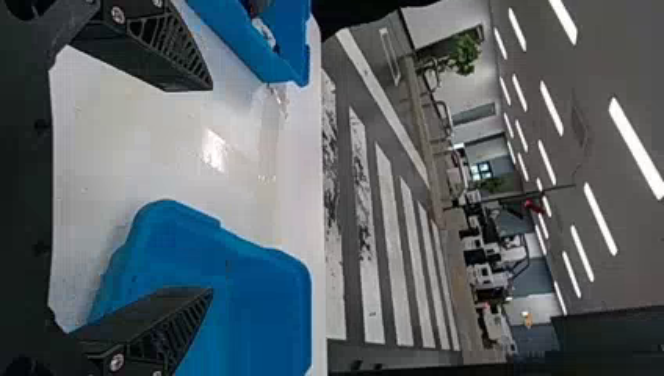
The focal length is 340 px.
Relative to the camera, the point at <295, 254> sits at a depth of 0.56 m.
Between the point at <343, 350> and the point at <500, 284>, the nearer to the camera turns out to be the point at <343, 350>.
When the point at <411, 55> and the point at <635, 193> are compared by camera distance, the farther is the point at <411, 55>.
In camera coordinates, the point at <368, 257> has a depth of 3.00 m.
